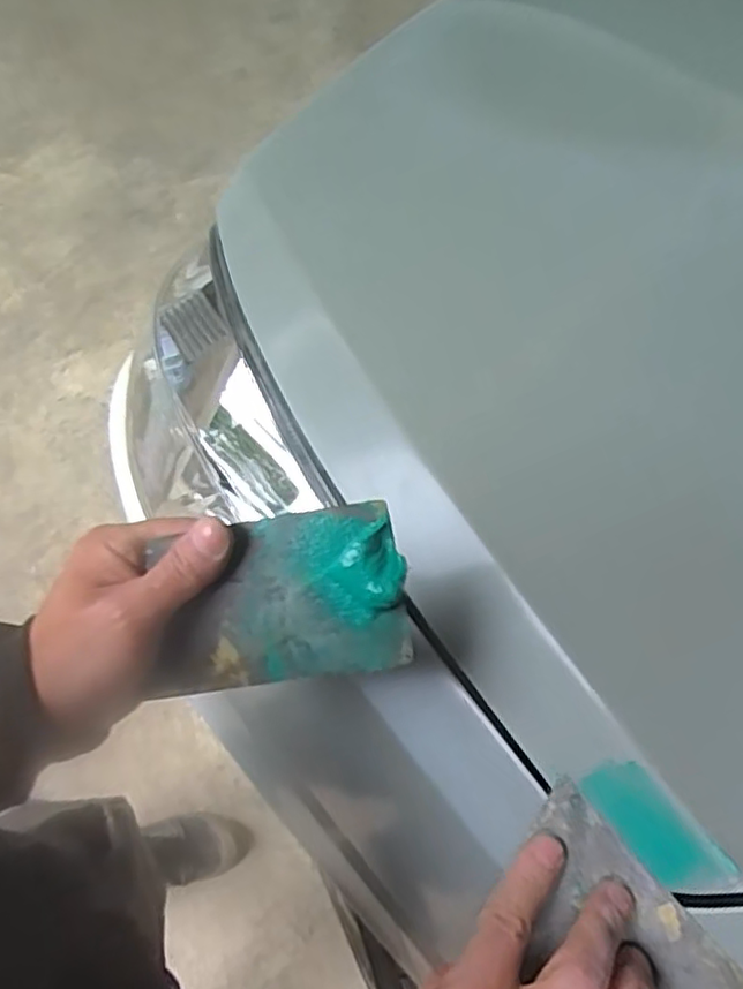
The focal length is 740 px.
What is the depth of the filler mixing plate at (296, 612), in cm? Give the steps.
Edge pixels: (150, 681), (413, 647)
Actual span ≈ 11.5 cm
Span in the image = √((413 − 150)² + (681 − 647)²) = 265 px
Distance from the camera = focal length × actual span / span in the image = 740 × 11.5 / 265 = 32.1 cm
